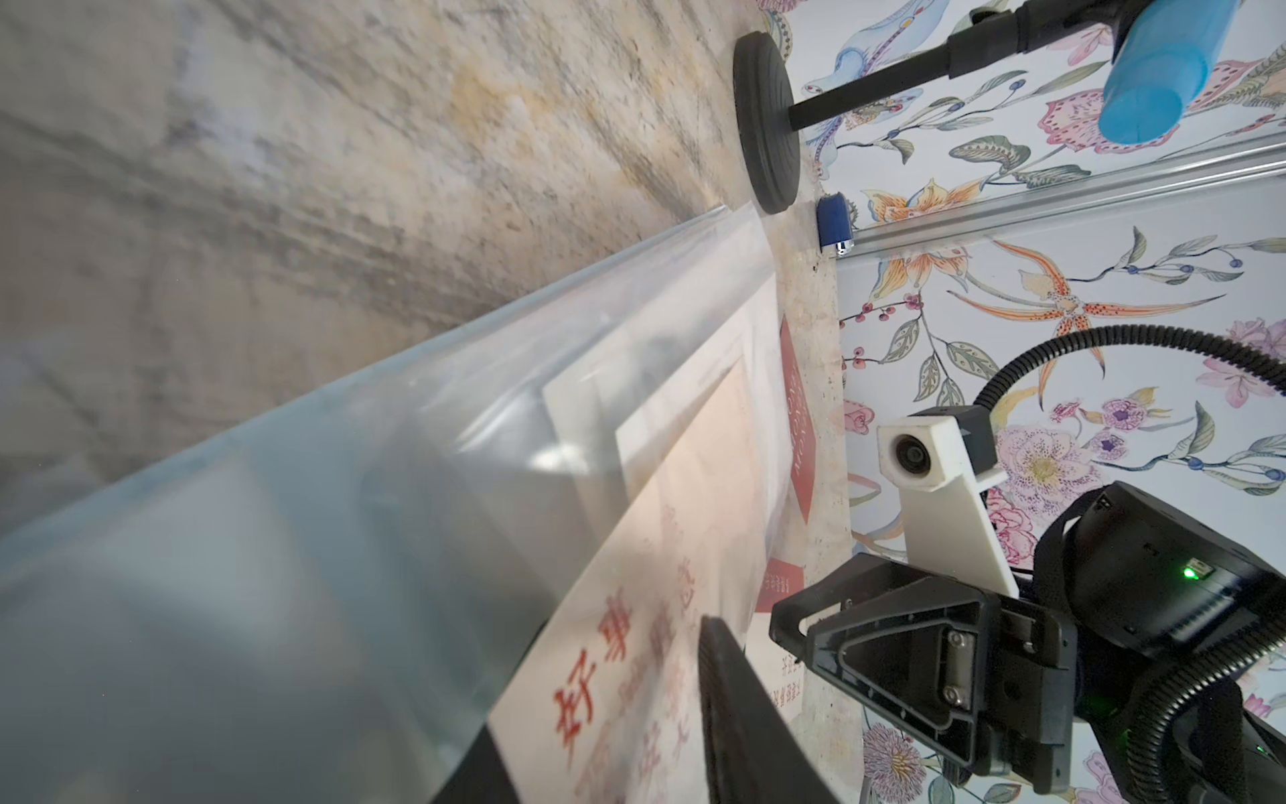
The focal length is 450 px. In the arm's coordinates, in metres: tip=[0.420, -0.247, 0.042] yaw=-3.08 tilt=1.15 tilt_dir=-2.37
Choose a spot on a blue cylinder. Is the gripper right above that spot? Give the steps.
Blue cylinder: pixel (1167, 31)
Where the gripper would land: (625, 644)
Offset right in the image ~ 0.165 m
Offset up in the image ~ 0.202 m
Image right, in the arm's axes = (cos(yaw), sin(yaw)) = (cos(-3.08), sin(-3.08)) = (-0.998, -0.062)
Image up, in the arm's axes = (-sin(yaw), cos(yaw)) = (0.062, -0.998)
Move = offset right * image right + offset up * image up = 0.165 * (-0.998, -0.062) + 0.202 * (0.062, -0.998) = (-0.152, -0.212) m
New position = tip + move = (0.420, -0.247) + (-0.152, -0.212) = (0.268, -0.459) m
Distance to move = sqrt((-0.152)**2 + (-0.212)**2) = 0.261 m
Lined up (within 0.02 m)? 0.261 >= 0.02, so no
